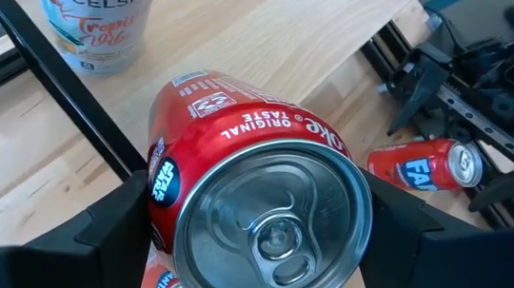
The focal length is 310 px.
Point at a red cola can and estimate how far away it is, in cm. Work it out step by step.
Pixel: (260, 196)
Edge pixels: (149, 185), (367, 185)
Span in the image = 367 - 149 = 218 px
Physical span ≈ 5.7 cm
Depth = focal length * physical span / span in the image = 310 * 5.7 / 218 = 8.1 cm
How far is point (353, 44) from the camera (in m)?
0.299
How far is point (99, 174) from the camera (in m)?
0.346
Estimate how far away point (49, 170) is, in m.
0.330
